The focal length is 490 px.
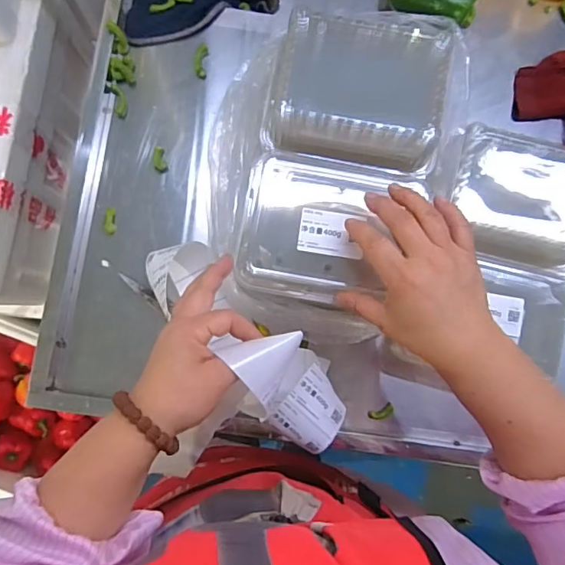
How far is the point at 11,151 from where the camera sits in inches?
26.82

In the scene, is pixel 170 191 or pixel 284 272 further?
pixel 170 191

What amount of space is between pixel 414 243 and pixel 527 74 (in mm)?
368

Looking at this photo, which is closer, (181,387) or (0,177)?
(181,387)

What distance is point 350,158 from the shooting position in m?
0.47

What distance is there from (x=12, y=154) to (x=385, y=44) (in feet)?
1.76

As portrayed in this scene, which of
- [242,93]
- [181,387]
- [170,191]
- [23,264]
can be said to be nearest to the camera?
[181,387]

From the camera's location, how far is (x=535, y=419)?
1.148ft

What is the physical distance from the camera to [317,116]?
0.42 meters

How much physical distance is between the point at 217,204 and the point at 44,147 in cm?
43.4

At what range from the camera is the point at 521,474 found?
13.87 inches

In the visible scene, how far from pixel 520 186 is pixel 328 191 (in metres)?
0.21

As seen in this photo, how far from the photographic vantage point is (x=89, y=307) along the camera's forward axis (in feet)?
1.81

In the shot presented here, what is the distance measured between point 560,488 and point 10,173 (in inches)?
28.87

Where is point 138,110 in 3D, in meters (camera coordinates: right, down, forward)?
(-0.173, -0.207, 0.579)

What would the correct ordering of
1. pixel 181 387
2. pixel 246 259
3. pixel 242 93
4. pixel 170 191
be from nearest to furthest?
pixel 181 387 < pixel 246 259 < pixel 242 93 < pixel 170 191

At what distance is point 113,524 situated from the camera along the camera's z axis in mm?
343

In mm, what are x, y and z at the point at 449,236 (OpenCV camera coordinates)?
(134, -37, 385)

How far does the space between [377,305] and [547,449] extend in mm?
158

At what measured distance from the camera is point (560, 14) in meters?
0.59

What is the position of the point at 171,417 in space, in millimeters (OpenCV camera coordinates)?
(-80, 97, 358)

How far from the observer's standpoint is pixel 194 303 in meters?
0.41
